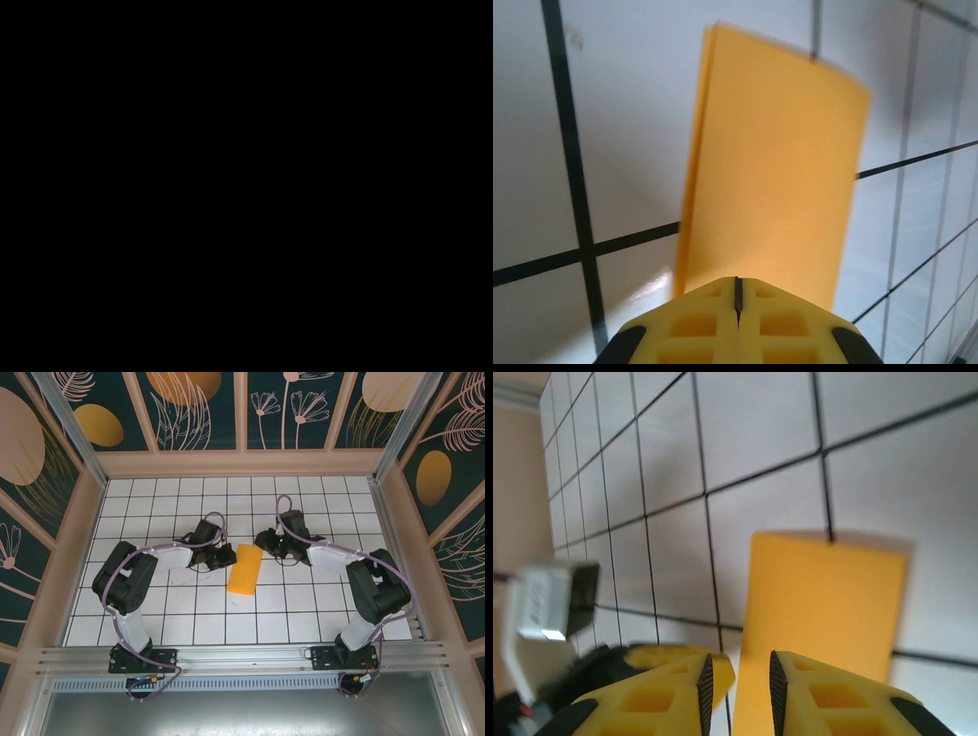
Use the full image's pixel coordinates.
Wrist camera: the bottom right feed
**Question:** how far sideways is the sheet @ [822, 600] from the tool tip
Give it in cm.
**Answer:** Right 4.5 cm

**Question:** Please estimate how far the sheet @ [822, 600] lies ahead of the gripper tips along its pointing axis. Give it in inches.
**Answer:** 2.6 in

